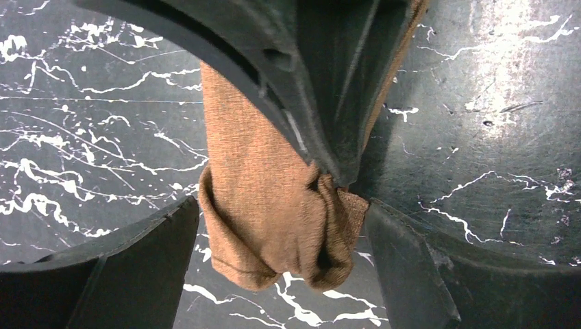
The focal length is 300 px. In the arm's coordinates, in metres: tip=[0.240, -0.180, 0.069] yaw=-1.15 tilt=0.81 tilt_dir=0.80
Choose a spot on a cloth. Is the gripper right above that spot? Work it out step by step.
Cloth: at (285, 221)
Going straight down, the gripper lands at: (312, 182)
Gap right in the image ≈ -0.013 m
Gap up in the image ≈ -0.024 m
Image right, in the arm's axes = (cos(yaw), sin(yaw)) = (cos(-1.15), sin(-1.15)) = (0.408, -0.913)
Image up, in the arm's axes = (-sin(yaw), cos(yaw)) = (0.913, 0.408)
Move = gap right × image right + gap up × image up = -0.013 × (0.408, -0.913) + (-0.024) × (0.913, 0.408) = (-0.027, 0.002) m
New position = tip + move = (0.240, -0.180) + (-0.027, 0.002) = (0.213, -0.178) m
Distance to move = √((-0.027)² + 0.002²) = 0.027 m
Lined up (within 0.02 m)? 0.027 ≥ 0.02, so no
